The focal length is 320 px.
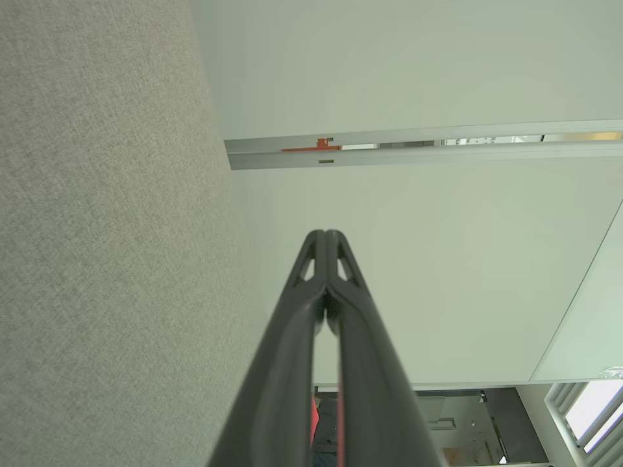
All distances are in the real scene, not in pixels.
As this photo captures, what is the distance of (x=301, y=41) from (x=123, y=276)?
57.1 centimetres

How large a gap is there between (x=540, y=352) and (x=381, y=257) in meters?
0.70

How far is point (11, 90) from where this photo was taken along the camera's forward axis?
0.14 m

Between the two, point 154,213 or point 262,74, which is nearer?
point 154,213

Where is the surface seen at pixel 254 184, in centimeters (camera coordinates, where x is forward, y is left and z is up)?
(78.9, 14.4, 12.4)

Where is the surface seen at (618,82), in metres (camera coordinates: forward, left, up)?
(0.582, -0.614, 0.301)

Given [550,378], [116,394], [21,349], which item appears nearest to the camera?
[21,349]

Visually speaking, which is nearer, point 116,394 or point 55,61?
point 55,61

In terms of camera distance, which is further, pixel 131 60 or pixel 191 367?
pixel 191 367

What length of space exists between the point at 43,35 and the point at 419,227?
791 millimetres

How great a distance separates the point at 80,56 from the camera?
174mm

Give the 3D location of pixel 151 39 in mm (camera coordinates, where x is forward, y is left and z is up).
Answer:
(241, 127, 154)

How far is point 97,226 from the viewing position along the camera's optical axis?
190 mm

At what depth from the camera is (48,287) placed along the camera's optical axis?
0.16 meters

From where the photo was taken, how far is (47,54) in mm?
155

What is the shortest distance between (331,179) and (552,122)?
490 mm

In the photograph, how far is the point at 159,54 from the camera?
252 millimetres

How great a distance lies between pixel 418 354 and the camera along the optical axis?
1.12m

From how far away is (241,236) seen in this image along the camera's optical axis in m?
0.43

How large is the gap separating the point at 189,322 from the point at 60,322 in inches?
5.22

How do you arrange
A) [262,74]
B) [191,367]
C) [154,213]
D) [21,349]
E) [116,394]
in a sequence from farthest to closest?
[262,74] → [191,367] → [154,213] → [116,394] → [21,349]

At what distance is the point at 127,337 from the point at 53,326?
57 mm

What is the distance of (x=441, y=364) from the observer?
1142 millimetres
